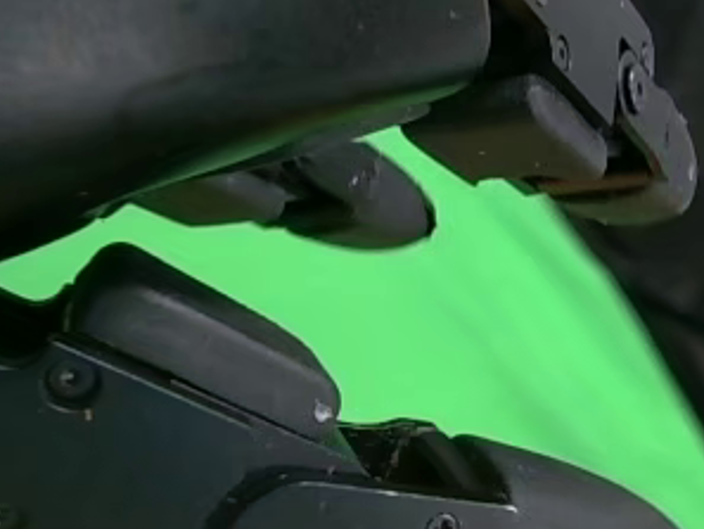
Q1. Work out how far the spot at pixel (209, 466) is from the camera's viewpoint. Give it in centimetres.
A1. Roughly 8.1 cm from the viewpoint.

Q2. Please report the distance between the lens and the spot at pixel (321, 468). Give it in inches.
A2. Estimated at 3.3 in.

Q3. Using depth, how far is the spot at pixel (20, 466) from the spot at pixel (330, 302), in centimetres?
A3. 32.7 cm or so.

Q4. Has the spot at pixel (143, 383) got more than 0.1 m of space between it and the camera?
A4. No.

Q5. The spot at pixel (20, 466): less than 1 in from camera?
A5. No.

